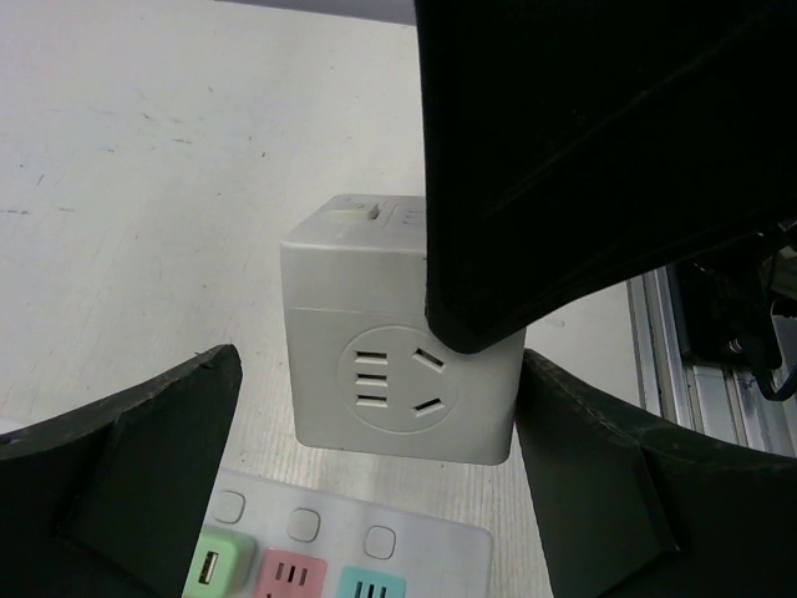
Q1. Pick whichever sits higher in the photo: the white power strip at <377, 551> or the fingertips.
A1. In the photo, the fingertips appear higher than the white power strip at <377, 551>.

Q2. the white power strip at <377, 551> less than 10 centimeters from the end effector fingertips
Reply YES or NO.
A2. NO

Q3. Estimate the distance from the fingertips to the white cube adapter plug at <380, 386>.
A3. 29 millimeters in a straight line.

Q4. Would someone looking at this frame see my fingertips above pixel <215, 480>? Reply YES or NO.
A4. YES.

